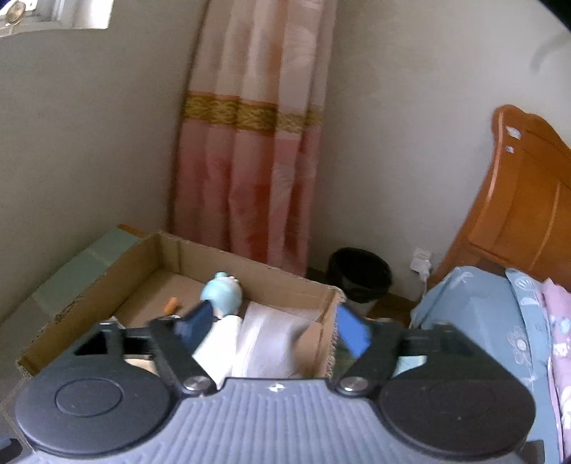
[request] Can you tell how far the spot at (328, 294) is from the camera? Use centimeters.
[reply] roughly 30.6 centimeters
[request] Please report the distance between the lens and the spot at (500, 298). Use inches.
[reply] roughly 25.0 inches
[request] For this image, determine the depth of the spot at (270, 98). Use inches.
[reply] roughly 20.3 inches
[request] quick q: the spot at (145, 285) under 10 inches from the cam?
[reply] no
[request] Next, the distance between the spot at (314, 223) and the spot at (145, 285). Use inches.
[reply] roughly 32.5 inches
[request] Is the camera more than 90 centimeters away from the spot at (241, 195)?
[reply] no
